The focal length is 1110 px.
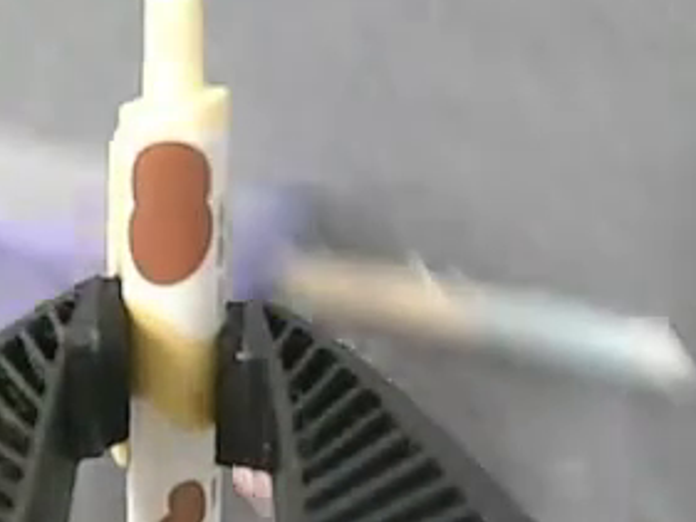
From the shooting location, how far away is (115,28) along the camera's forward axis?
418 millimetres

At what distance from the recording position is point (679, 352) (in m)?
0.343

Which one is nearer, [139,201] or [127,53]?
[139,201]

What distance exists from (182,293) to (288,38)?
0.987 feet

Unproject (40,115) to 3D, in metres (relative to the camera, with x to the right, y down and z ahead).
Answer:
(-0.114, -0.054, 0.403)

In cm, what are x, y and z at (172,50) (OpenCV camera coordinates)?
(-1.8, -2.2, 11.5)

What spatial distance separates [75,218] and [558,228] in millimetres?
163

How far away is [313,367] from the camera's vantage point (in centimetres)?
11.9

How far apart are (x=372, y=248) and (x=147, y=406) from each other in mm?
246

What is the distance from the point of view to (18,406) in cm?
10.9

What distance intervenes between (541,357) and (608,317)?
0.024m

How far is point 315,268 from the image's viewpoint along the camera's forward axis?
36.8 cm

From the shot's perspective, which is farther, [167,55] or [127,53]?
[127,53]

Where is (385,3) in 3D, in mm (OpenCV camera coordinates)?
(14, -96, 413)

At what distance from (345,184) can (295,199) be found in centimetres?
1.8

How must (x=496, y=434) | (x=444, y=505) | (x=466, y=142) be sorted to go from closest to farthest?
(x=444, y=505), (x=496, y=434), (x=466, y=142)

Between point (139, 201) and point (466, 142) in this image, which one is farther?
point (466, 142)

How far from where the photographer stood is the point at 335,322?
0.360 metres

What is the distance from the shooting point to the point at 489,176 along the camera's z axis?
1.242 feet

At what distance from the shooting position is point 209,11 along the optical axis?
0.419 meters

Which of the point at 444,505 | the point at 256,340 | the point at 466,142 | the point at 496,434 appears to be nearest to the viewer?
the point at 444,505

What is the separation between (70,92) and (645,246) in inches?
8.25

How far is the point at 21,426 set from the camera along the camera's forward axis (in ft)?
0.341
